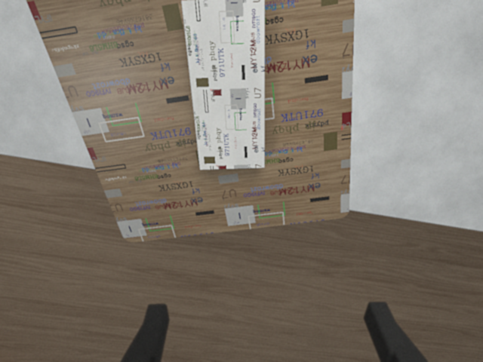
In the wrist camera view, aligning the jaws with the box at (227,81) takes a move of 0.8 in left and 0.5 in up.
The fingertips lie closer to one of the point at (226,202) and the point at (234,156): the point at (234,156).
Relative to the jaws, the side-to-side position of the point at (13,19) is 10.6 in left.
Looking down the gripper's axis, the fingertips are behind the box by 11.6 in.
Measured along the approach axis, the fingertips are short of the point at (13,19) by 13.2 in.
